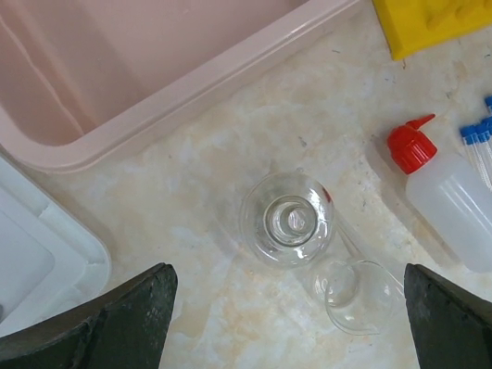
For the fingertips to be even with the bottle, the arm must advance 0.148 m.
